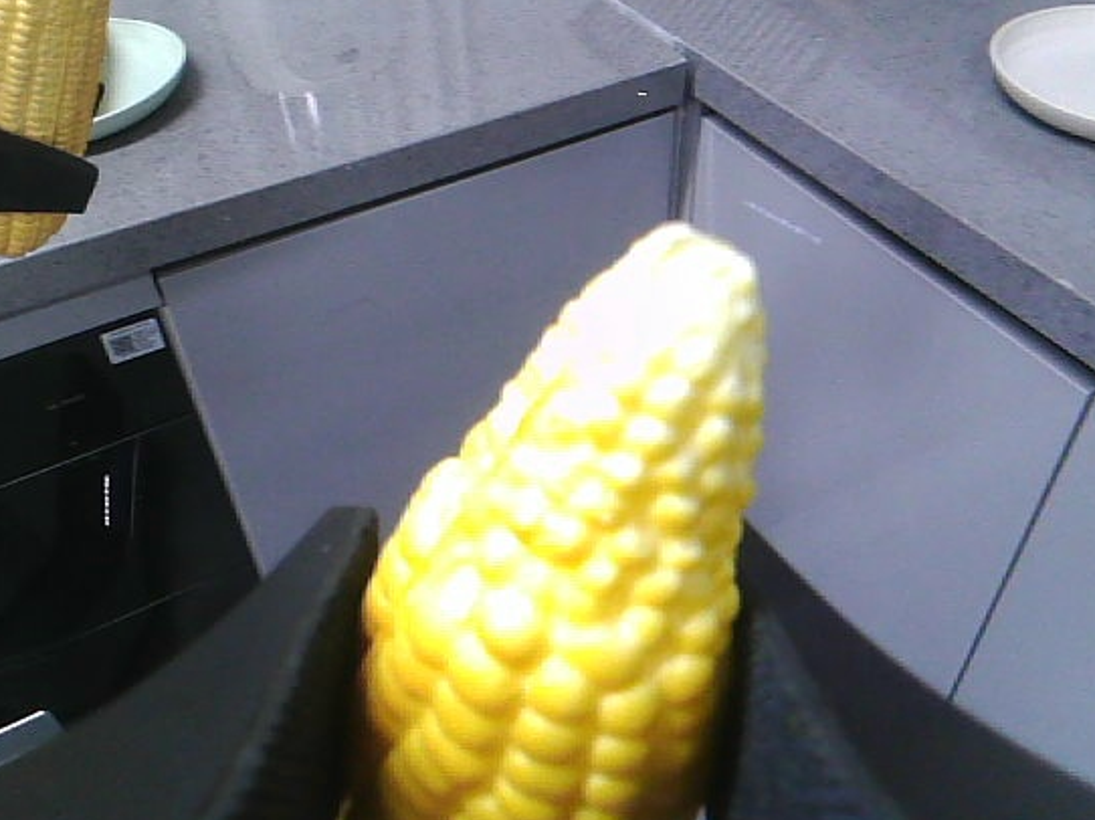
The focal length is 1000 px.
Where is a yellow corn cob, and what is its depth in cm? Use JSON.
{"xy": [552, 604], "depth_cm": 8.4}
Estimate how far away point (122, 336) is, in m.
0.824
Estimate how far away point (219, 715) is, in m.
0.073
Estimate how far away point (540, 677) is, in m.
0.083
